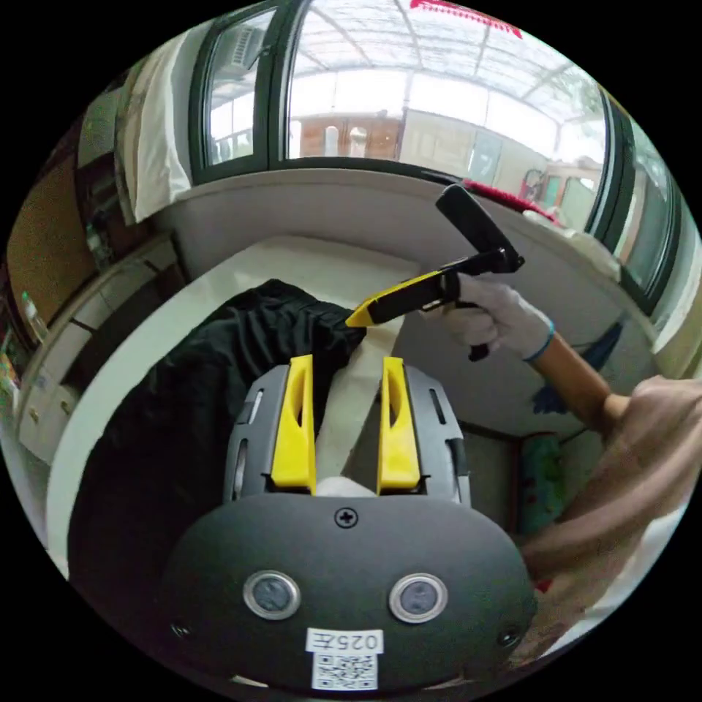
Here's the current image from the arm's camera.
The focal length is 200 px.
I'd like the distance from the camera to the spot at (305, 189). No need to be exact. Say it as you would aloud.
forty-five centimetres

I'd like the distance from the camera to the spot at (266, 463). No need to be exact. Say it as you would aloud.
six centimetres

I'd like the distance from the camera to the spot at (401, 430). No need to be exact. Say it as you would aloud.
eight centimetres

